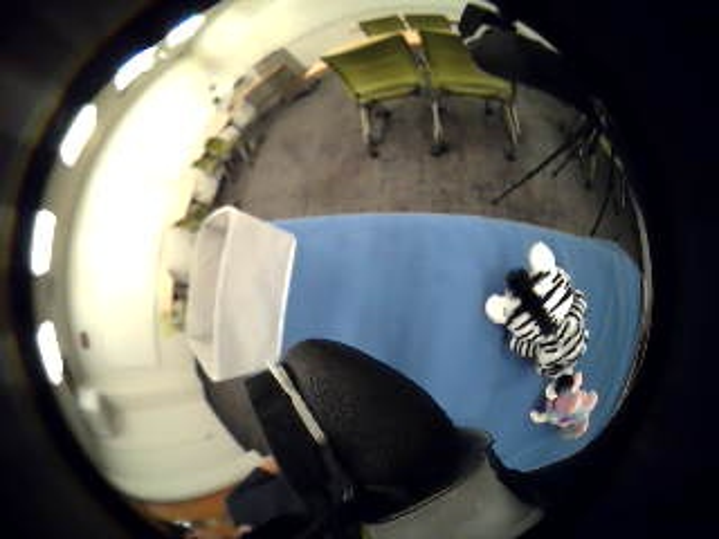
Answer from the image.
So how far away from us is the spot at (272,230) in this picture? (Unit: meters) Maybe 0.361 m.
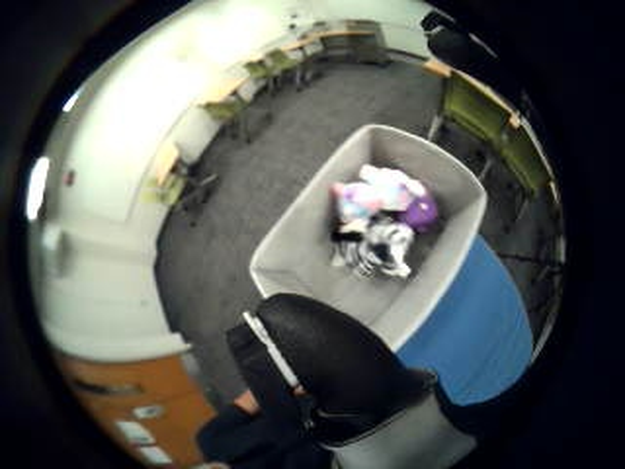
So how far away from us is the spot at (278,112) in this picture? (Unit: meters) Maybe 2.157 m.
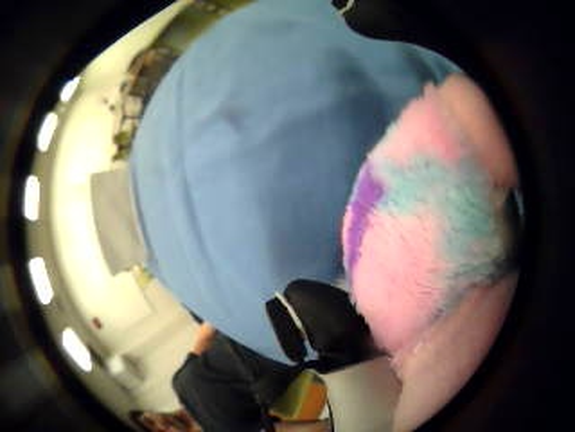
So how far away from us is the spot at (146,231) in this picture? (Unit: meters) Maybe 0.313 m.
